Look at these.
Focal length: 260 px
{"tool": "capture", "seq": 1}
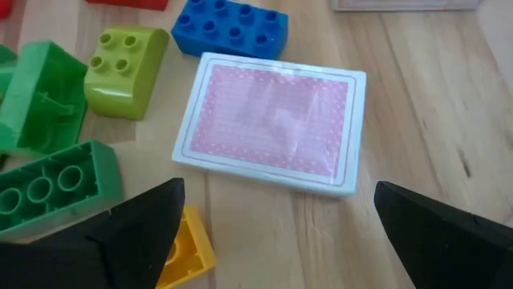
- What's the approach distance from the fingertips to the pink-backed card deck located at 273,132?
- 3 centimetres
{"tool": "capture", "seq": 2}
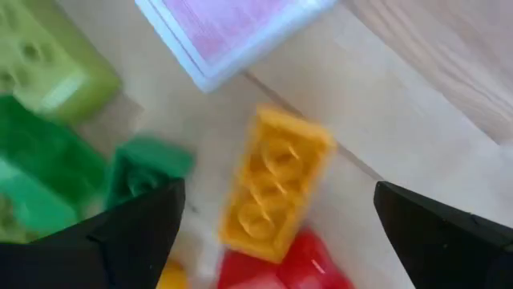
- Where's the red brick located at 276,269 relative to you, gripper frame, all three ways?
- Left 0 centimetres, then down 4 centimetres, then back 0 centimetres
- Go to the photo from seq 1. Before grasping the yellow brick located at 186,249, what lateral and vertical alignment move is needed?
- Left 4 centimetres, then down 3 centimetres
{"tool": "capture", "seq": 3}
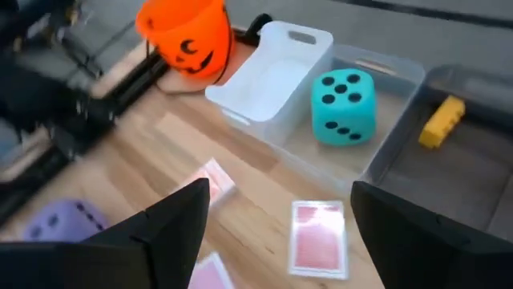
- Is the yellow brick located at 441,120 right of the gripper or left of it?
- Right
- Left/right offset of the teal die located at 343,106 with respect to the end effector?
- Right 10 centimetres
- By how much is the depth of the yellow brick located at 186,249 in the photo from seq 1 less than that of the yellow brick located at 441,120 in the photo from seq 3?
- 22 centimetres
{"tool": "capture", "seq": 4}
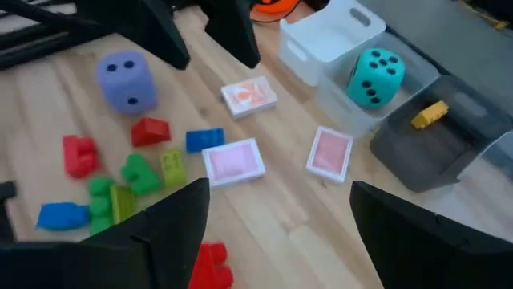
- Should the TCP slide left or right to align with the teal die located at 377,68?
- Right
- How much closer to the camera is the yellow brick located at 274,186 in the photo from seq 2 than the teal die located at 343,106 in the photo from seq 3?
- 22 centimetres
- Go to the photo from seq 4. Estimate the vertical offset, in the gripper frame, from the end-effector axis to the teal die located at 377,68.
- Up 2 centimetres
